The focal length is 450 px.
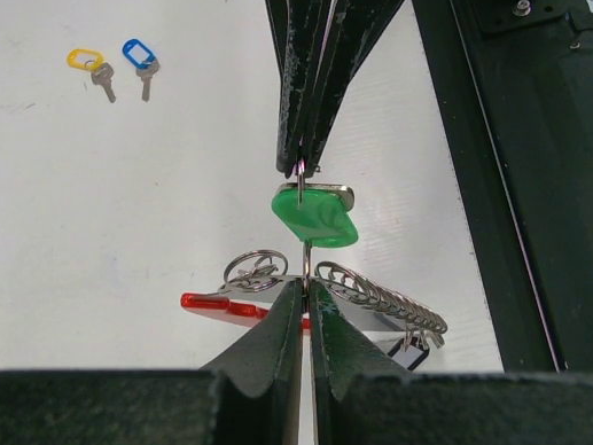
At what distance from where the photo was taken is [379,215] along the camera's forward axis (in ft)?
1.17

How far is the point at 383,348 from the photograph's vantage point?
31.3cm

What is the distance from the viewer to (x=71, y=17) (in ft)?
1.73

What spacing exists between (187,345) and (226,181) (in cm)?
14.3

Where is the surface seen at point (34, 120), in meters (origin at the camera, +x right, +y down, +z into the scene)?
(-0.276, -0.107, 0.484)

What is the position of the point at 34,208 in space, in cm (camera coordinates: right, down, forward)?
(-25.4, -1.4, 44.3)

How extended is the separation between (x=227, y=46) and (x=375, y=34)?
14.89 inches

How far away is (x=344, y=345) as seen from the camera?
0.09m

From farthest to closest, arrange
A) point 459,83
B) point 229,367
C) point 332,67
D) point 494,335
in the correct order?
1. point 459,83
2. point 494,335
3. point 332,67
4. point 229,367

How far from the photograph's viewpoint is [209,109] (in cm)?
43.4

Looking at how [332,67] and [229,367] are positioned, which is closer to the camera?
[229,367]

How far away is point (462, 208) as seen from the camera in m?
0.34

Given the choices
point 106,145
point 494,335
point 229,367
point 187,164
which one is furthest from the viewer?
point 106,145

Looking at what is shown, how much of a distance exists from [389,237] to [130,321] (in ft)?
0.74

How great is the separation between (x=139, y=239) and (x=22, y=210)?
139mm

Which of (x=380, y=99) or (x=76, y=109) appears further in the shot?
(x=76, y=109)

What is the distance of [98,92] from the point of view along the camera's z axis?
477mm

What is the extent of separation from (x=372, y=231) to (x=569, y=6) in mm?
255

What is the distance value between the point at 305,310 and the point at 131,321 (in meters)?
0.29

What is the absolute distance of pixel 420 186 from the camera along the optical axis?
0.36 m

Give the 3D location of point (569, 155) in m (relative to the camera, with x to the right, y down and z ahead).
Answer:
(0.207, -0.051, 0.333)

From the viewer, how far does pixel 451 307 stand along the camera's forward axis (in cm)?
32.0

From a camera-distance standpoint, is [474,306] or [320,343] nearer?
[320,343]
